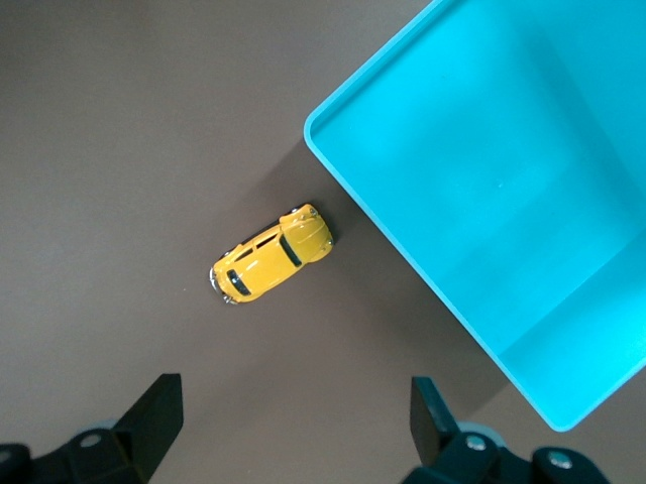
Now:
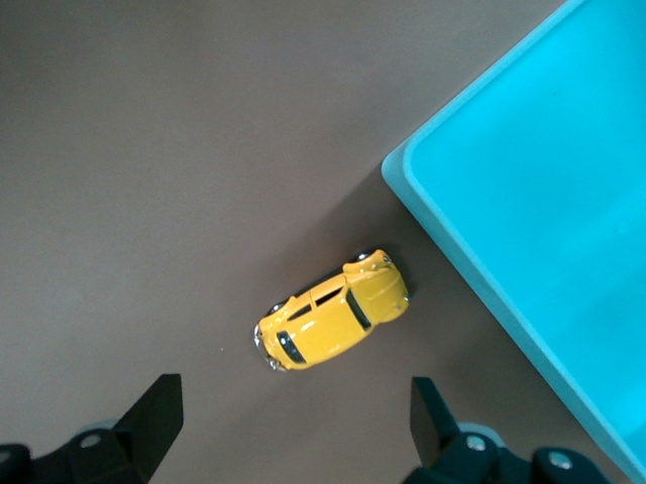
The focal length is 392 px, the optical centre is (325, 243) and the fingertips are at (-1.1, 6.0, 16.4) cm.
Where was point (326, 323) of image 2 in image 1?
[265, 262]
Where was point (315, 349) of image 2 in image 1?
[258, 283]
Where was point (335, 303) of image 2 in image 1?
[271, 246]
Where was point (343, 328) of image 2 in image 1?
[279, 266]
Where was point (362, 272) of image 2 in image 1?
[294, 222]
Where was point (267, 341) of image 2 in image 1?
[220, 280]
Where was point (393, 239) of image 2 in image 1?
[319, 195]
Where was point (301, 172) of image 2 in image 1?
[241, 142]
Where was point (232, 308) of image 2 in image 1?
[191, 255]
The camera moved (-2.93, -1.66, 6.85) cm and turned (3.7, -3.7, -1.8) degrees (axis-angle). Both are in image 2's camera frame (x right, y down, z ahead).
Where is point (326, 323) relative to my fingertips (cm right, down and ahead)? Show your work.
Match in image 1: (265, 262)
Lens distortion: small
Corrected for the turn = (265, 262) rotated by (-3.7, 3.7, 1.8) degrees = (289, 286)
Shift in x = 289 − 326 = -37 px
Pixels from centre = 289 − 325 = -36 px
Depth = (focal length × move right − pixels from centre × move ahead) ÷ shift = (392 × (-2.93) − (-36) × 6.85) ÷ (-37) = (-1148.56 − (-246.6)) ÷ (-37) = -901.96 ÷ (-37) = 24.4 cm
Right of the camera = (x − centre x) × depth ÷ focal length = (326 − 325) × 24.4 ÷ 392 = 0.1 cm
Down from the camera = (y − centre y) × depth ÷ focal length = (323 − 243) × 24.4 ÷ 392 = 5.0 cm
Offset = (right, down, depth) − fingertips = (0.1, 5.0, 24.4) − (-1.1, 6.0, 16.4) = (1.2, -1.0, 8.0) cm
Between the fingers? no
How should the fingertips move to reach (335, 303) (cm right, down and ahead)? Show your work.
Match in image 1: (271, 246)
Lens distortion: small
Corrected for the turn = (271, 246) rotated by (-3.7, 3.7, 1.8) degrees = (296, 270)
Shift in x = 296 − 335 = -39 px
Pixels from centre = 296 − 325 = -29 px
Depth = (focal length × move right − pixels from centre × move ahead) ÷ shift = (392 × (-2.93) − (-29) × 6.85) ÷ (-39) = (-1148.56 − (-198.65)) ÷ (-39) = -949.91 ÷ (-39) = 24.4 cm
Right of the camera = (x − centre x) × depth ÷ focal length = (335 − 325) × 24.4 ÷ 392 = 0.6 cm
Down from the camera = (y − centre y) × depth ÷ focal length = (303 − 243) × 24.4 ÷ 392 = 3.7 cm
Offset = (right, down, depth) − fingertips = (0.6, 3.7, 24.4) − (-1.1, 6.0, 16.4) = (1.7, -2.3, 8.0) cm
Between the fingers? no
